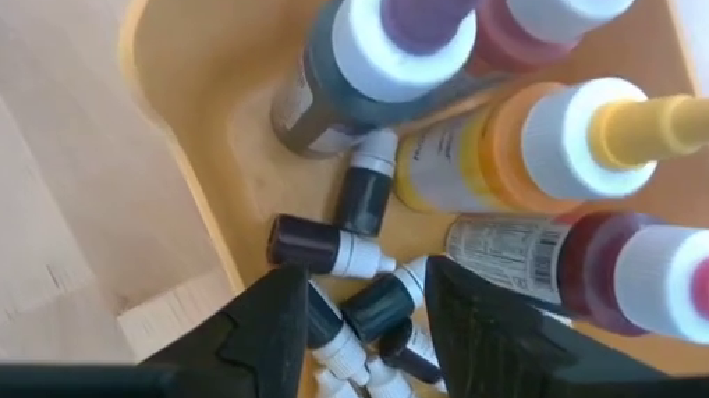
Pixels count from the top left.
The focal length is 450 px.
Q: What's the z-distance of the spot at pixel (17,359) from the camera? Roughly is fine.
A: About 0.15 metres
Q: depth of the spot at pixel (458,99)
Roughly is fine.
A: About 0.16 metres
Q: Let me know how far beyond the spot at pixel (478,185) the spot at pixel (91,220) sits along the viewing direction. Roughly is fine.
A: About 0.03 metres
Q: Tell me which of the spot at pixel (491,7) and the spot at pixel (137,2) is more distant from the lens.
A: The spot at pixel (491,7)
